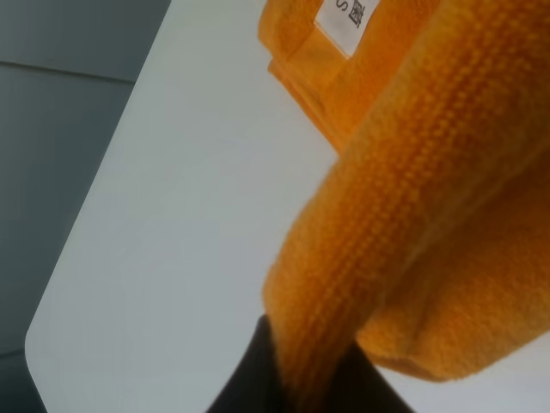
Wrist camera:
<question>Check if the point at (64, 85) is closer to camera than the point at (135, 398).
A) No
B) Yes</question>
<answer>A</answer>
<question>Check if the point at (23, 45) is closer to camera than the point at (28, 222).
A) No
B) Yes</question>
<answer>B</answer>
<question>Check if the point at (198, 83) is closer to camera than the point at (58, 320).
A) Yes
B) No</question>
<answer>A</answer>
